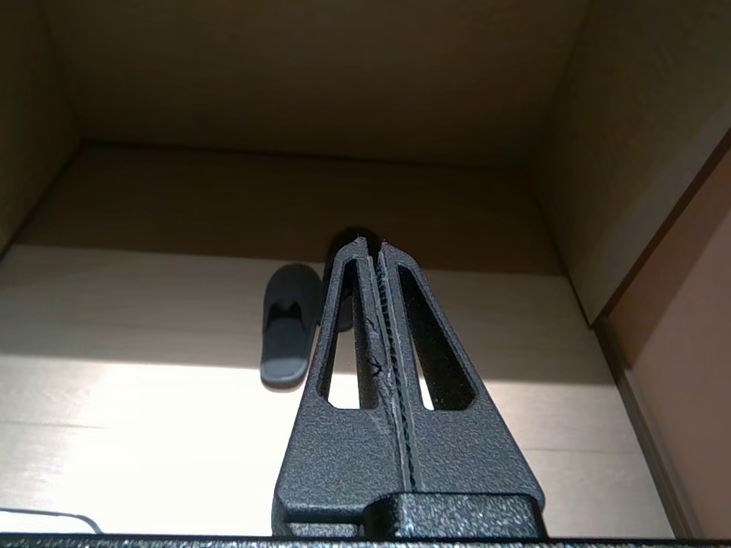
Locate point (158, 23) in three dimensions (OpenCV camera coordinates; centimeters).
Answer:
(-45.3, -54.5, 102.6)

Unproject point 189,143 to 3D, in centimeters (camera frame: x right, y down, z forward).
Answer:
(-45.4, -33.5, 122.4)

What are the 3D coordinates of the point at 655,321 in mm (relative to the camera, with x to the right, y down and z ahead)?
(465, 77, 812)

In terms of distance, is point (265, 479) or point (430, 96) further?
point (430, 96)

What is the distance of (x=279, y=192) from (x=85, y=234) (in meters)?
0.44

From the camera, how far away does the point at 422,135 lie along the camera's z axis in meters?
1.23

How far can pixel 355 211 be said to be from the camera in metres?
1.14

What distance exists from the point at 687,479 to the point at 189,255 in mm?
937

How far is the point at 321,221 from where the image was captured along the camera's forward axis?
1.10 meters

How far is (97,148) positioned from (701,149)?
1270mm

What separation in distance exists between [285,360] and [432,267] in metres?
0.39

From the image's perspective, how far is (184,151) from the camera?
4.034ft

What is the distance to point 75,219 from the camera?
1.03 metres

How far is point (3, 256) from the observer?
3.076 ft

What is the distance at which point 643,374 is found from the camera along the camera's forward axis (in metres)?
0.83

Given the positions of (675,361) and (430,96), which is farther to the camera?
(430,96)

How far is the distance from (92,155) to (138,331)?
589mm

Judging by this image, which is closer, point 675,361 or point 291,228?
point 675,361

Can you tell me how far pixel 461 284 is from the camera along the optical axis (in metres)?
1.02

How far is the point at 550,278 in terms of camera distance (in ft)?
3.46

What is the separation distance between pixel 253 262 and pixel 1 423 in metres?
0.51
